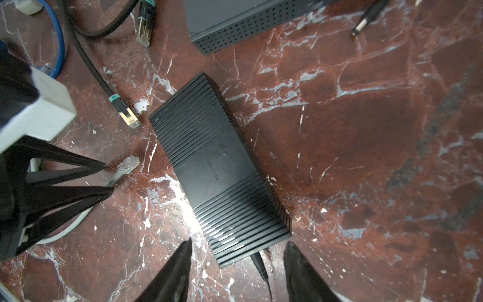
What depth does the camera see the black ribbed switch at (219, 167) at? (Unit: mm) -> 139 millimetres.
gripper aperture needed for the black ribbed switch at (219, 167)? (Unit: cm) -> 6.5 centimetres.
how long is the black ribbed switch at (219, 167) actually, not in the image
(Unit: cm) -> 13.8 centimetres.
